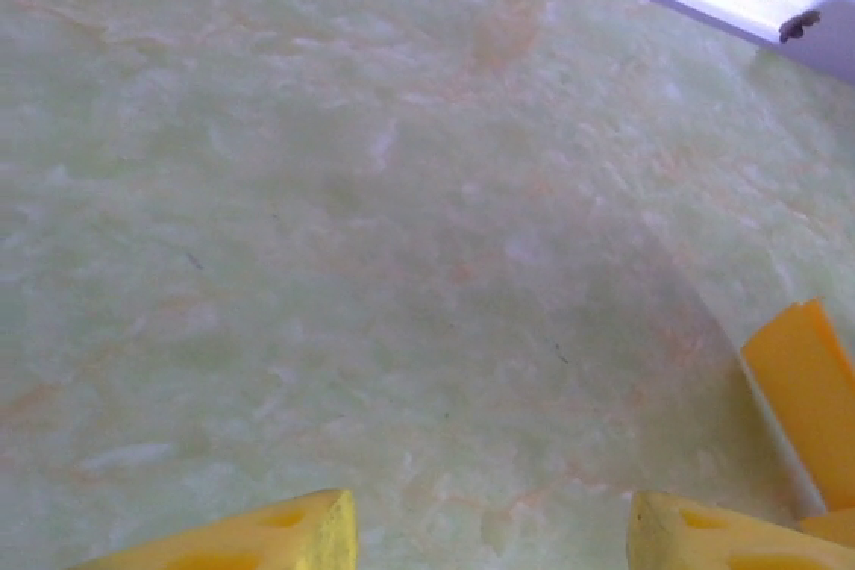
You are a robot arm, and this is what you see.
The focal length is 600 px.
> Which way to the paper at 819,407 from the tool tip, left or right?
The paper at 819,407? right.
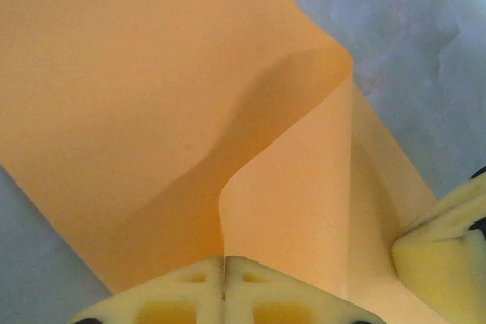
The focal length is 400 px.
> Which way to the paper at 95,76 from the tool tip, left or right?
The paper at 95,76? left.
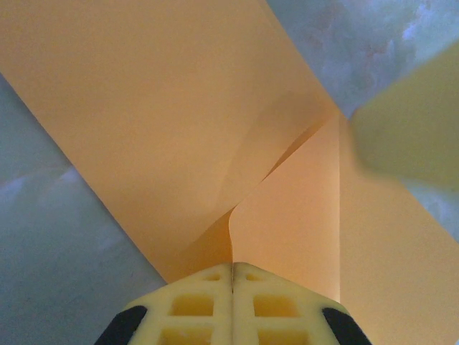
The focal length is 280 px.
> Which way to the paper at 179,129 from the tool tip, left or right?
The paper at 179,129? left.
